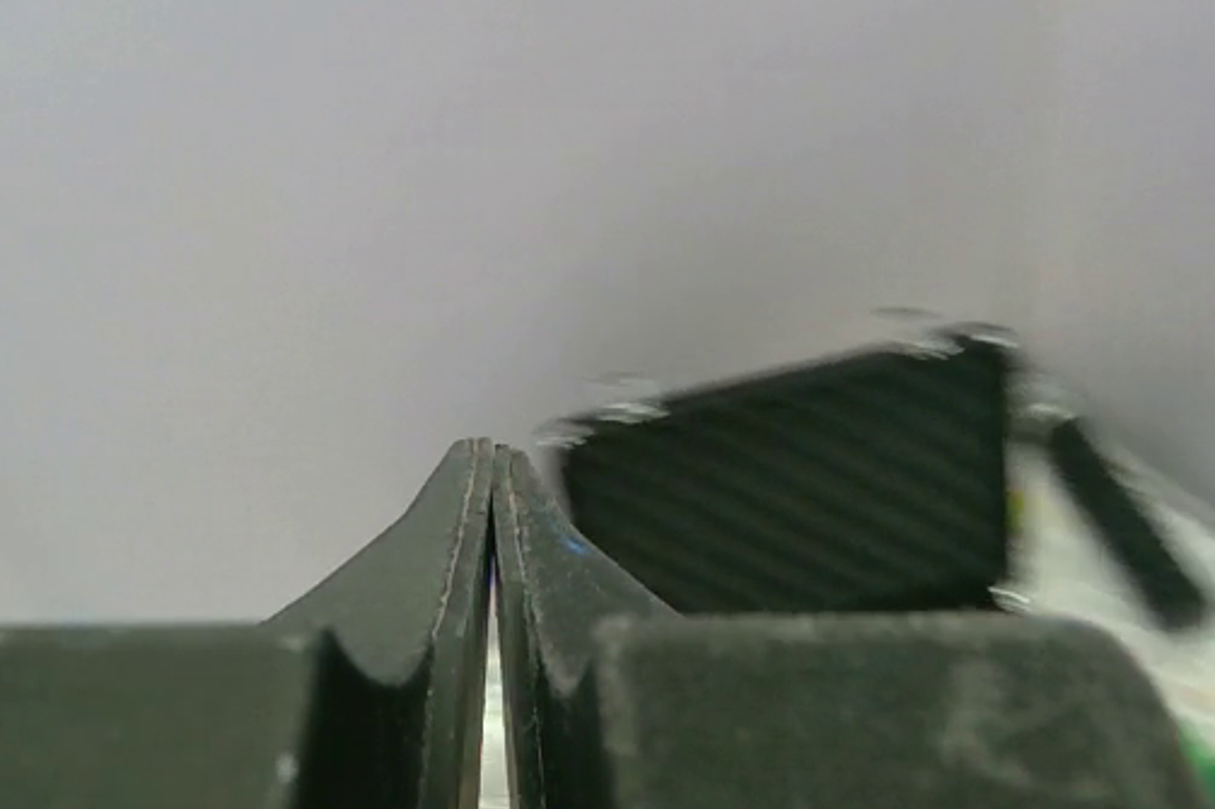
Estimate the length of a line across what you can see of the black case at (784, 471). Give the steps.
True span ≈ 29.8 cm
Edges: (559, 476), (1004, 467)
Apparent span = √((1004 - 559)² + (476 - 467)²) = 445 px
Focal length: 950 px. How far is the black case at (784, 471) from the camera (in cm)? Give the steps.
Depth = focal length × true span / apparent span = 950 × 29.8 / 445 = 63.6 cm
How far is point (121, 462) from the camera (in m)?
0.572
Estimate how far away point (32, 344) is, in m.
0.515
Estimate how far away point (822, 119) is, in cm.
66.0
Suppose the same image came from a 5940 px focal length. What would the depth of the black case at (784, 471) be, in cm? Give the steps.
Depth = focal length × true span / apparent span = 5940 × 29.8 / 445 = 397.8 cm
